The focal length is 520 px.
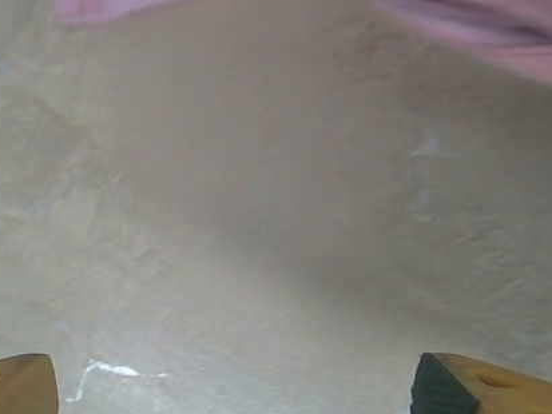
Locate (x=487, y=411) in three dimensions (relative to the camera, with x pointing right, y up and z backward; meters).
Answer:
(0.028, -0.028, -0.073)

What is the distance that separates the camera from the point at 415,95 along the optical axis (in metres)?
0.17

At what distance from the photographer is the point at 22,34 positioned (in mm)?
204

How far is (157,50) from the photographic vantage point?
192 mm

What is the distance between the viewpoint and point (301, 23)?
7.19 inches

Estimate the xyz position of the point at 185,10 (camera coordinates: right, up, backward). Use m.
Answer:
(-0.034, 0.074, -0.191)

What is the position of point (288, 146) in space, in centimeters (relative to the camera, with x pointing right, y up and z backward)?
(0.4, 2.1, -18.0)

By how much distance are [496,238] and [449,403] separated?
9.4 centimetres

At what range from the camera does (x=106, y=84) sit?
0.639ft

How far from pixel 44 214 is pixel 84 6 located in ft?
0.28

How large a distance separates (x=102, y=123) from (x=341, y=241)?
99 millimetres

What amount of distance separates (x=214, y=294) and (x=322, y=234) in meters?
0.04

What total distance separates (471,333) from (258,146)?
3.56 inches

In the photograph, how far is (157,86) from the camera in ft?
0.63

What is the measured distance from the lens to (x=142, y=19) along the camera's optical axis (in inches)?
7.65

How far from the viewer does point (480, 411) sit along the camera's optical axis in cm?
7.4

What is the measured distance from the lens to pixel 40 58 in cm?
20.1

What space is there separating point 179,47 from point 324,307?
0.351 feet
